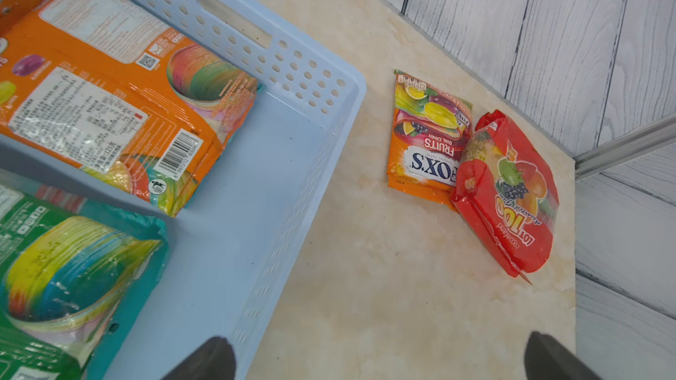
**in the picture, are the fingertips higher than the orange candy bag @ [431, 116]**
no

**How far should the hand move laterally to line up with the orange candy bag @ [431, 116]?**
2.4 inches right

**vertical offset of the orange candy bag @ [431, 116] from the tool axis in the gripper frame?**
1.4 inches down

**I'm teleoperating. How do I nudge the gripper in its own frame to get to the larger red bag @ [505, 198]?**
5.4 inches right, then 3.9 inches down, then 9.3 inches forward

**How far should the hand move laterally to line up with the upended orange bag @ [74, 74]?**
8.8 inches left

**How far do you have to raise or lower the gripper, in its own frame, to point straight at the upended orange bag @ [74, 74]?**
1.7 inches up

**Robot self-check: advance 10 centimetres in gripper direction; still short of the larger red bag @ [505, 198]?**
yes

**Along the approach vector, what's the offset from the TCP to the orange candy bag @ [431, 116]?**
about 12.3 inches

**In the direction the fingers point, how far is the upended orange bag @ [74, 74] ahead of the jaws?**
about 6.4 inches

